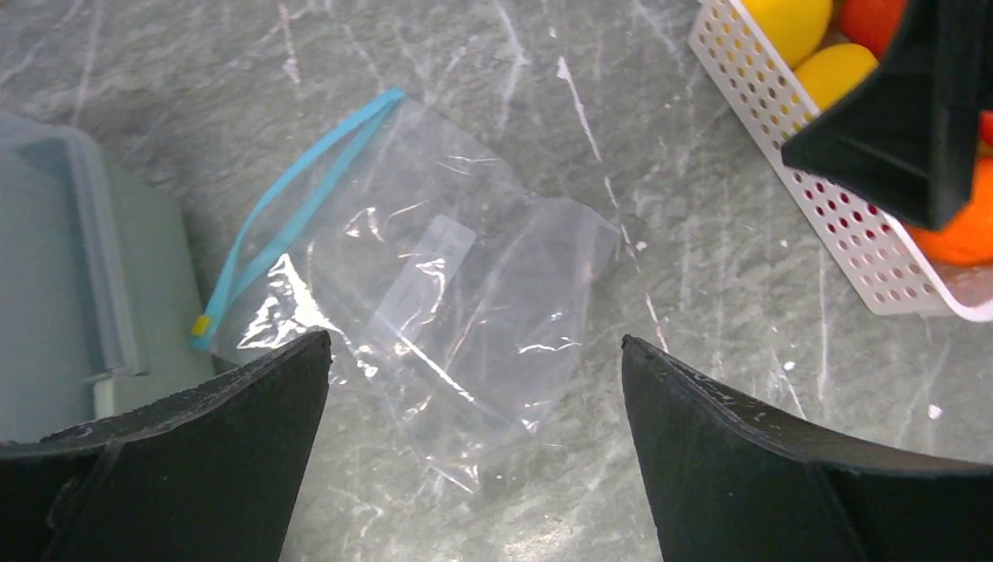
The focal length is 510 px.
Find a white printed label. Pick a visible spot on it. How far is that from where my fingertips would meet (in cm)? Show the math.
Where the fingertips would meet: pixel (474, 343), depth ≈ 14.9 cm
White printed label: pixel (411, 301), depth ≈ 40.3 cm
Ahead = object depth - fingertip depth = 40.3 - 14.9 = 25.4 cm
Right of the fingertips ≈ -6.0 cm
Down from the fingertips ≈ -0.4 cm
Distance = √(ahead² + right² + down²) = √(25.4² + (-6.0)² + (-0.4)²) = 26.1 cm
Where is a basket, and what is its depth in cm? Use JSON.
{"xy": [901, 283], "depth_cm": 32.9}
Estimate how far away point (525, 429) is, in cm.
38.2
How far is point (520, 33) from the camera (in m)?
0.436
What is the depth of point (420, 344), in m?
0.397
